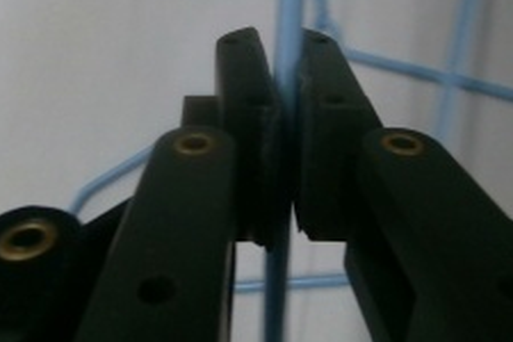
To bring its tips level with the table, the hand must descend 12.0 centimeters.
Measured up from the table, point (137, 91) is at 0.0 centimeters.
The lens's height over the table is 22.2 centimeters.
